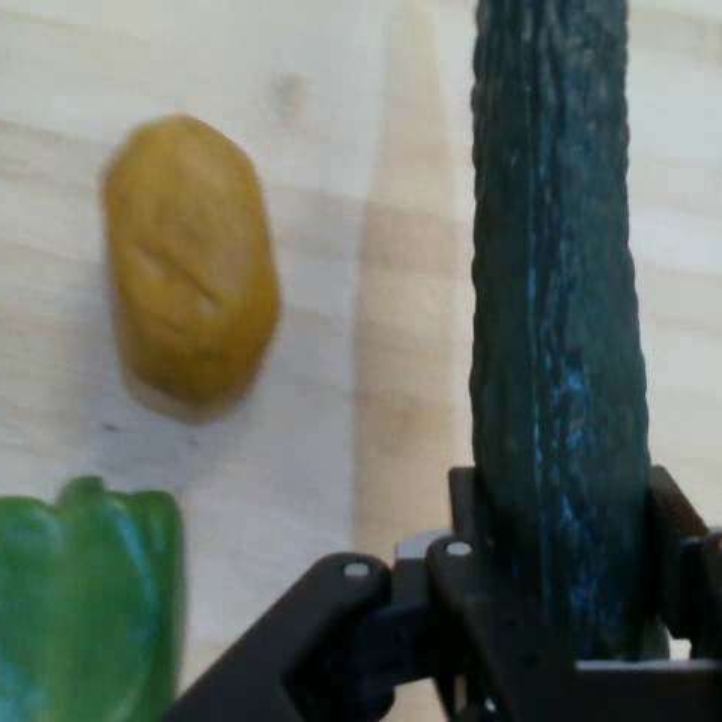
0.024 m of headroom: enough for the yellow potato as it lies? No
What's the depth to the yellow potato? 0.278 m
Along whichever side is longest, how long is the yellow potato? 0.092 m
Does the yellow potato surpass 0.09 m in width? No
